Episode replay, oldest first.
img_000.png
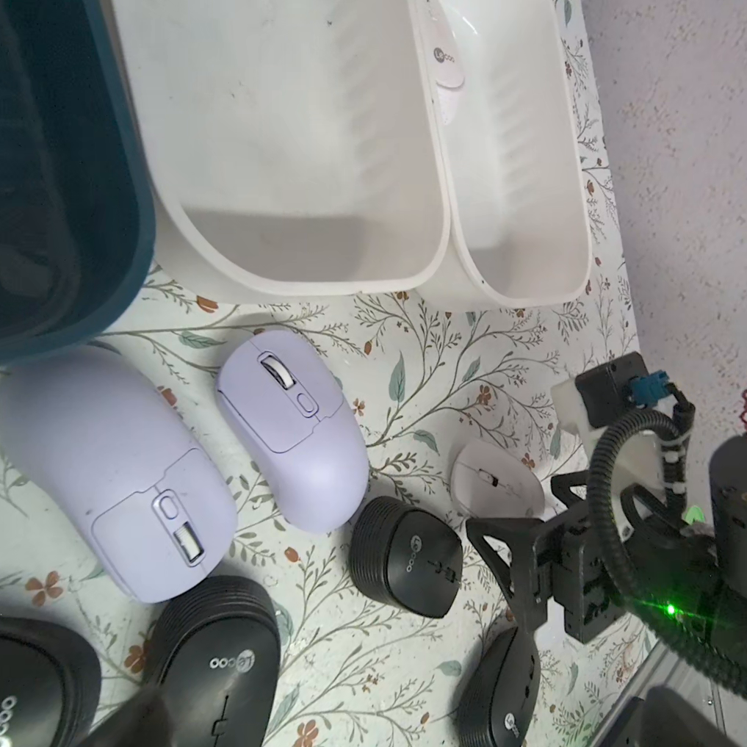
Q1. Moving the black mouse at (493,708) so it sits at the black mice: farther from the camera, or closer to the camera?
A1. closer

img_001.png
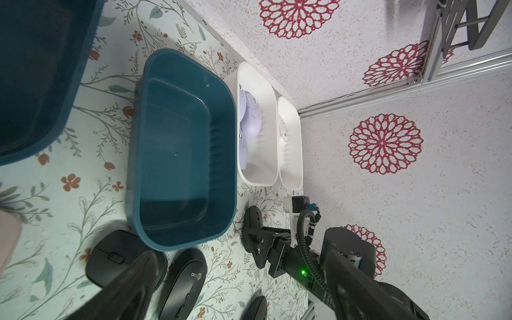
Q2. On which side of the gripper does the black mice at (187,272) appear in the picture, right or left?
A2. left

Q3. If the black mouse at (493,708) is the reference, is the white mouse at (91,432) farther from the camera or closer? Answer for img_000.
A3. closer

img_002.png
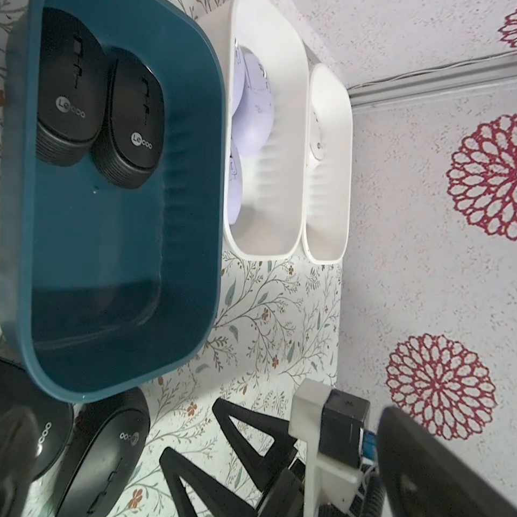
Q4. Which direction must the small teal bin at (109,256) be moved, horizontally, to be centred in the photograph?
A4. right

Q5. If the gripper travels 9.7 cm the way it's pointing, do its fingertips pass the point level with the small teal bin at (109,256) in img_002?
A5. No

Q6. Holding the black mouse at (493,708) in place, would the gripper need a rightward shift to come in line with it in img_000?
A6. Yes

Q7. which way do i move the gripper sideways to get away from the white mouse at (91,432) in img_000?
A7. right

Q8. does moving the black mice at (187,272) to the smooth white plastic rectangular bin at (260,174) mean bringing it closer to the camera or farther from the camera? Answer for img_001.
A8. farther

